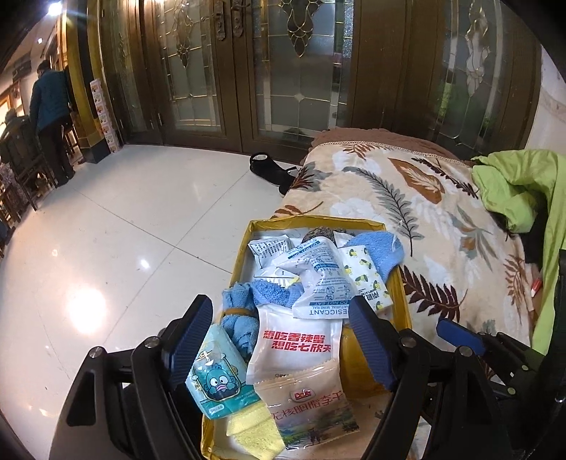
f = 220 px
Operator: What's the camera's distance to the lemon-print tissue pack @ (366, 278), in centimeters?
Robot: 19.6
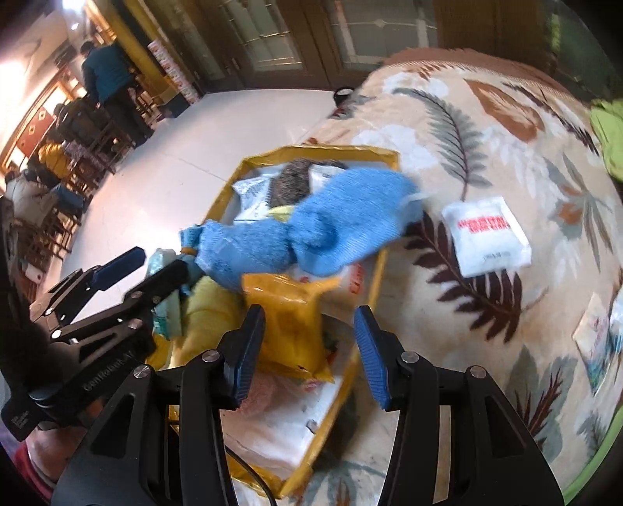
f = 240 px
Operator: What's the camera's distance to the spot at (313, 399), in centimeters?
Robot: 16.4
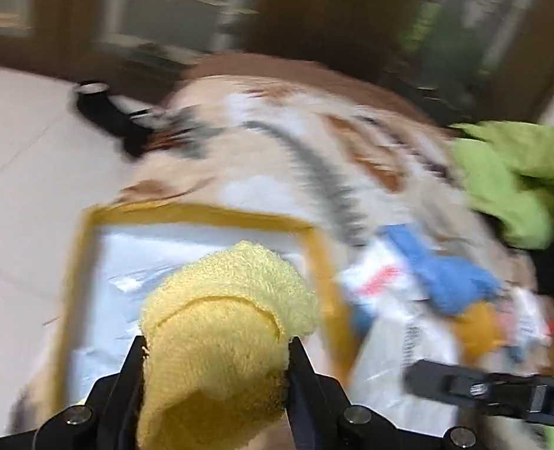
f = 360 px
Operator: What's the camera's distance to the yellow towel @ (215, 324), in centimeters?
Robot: 8.9
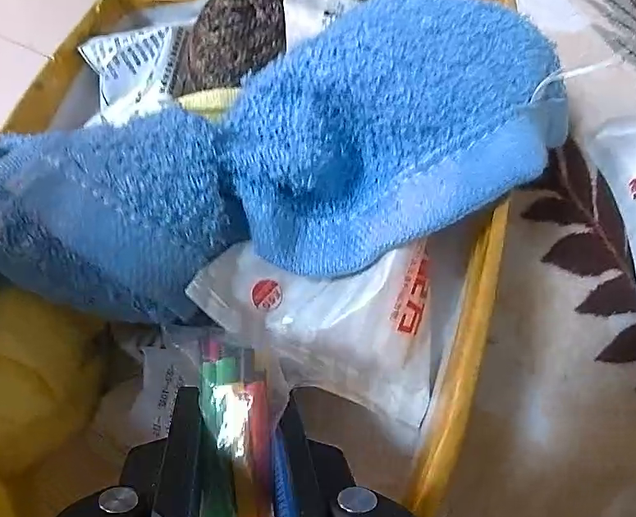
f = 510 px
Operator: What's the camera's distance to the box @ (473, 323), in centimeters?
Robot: 10.6
